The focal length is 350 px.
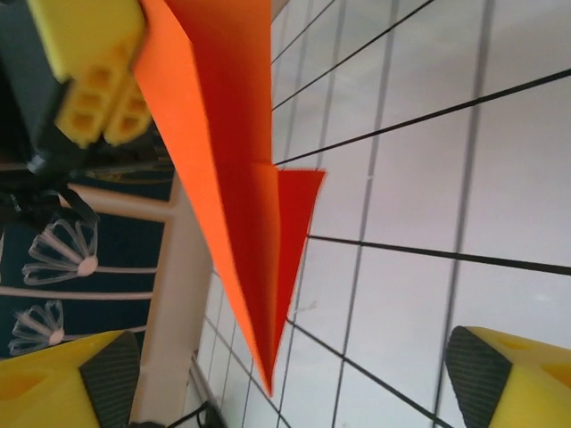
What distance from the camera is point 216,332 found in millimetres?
657

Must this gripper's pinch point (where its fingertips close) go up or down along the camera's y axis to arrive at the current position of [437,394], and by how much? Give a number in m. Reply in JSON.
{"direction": "down", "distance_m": 0.074}

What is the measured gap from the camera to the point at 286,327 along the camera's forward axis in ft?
1.343

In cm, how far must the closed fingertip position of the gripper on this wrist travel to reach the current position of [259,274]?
4.1

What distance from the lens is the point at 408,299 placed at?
0.250 m

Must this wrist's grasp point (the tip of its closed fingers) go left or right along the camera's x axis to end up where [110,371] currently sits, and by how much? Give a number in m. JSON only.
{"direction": "left", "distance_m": 0.042}

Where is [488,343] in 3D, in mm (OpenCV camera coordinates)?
(44, 28, 76)

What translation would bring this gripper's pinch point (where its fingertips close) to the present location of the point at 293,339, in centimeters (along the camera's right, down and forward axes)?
(0.8, 10.0, 29.6)

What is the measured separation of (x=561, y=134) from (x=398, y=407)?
195 millimetres

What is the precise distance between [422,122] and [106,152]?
0.218m

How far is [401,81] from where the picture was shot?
0.973ft

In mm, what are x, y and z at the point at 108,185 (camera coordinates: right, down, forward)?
(-365, -66, 724)

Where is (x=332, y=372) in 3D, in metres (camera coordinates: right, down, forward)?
(0.042, 0.139, 0.316)

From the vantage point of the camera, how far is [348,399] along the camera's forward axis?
28.9 centimetres

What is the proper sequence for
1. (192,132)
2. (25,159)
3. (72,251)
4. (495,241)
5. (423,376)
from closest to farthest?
(192,132)
(25,159)
(495,241)
(423,376)
(72,251)

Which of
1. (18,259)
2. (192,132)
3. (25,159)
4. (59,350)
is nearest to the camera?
(59,350)

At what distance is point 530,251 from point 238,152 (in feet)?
0.520

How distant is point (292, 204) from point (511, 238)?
0.445 feet

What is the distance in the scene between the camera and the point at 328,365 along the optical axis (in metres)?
0.322

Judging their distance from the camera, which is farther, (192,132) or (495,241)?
(495,241)

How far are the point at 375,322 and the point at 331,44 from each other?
1.086ft

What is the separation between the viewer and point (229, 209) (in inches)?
4.95

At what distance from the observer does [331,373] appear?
12.42 inches

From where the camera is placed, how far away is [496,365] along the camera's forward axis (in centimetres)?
7.2

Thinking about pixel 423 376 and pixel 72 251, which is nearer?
pixel 423 376

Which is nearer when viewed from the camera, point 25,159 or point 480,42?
point 25,159

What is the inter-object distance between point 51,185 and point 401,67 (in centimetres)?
27.7
